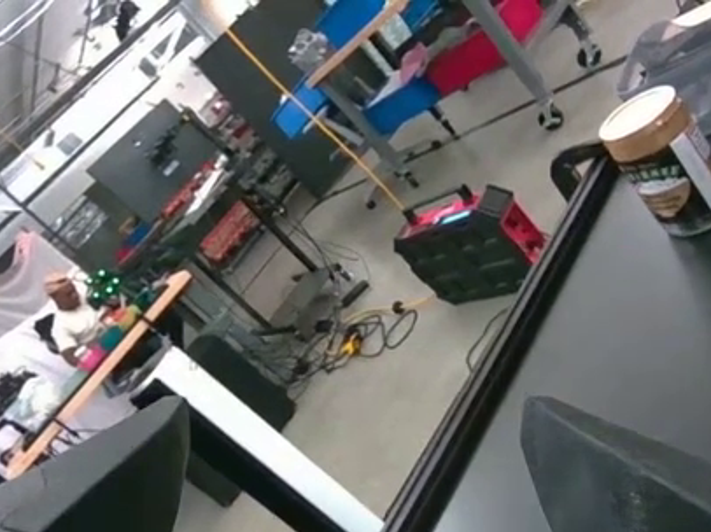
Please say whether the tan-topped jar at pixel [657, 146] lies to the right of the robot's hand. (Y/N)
Y

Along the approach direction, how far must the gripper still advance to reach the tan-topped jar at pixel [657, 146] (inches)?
~13.6 inches

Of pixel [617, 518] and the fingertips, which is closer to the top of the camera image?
the fingertips

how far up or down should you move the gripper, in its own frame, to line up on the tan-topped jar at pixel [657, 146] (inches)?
up 1.3 inches

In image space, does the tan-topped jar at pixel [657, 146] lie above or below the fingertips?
above

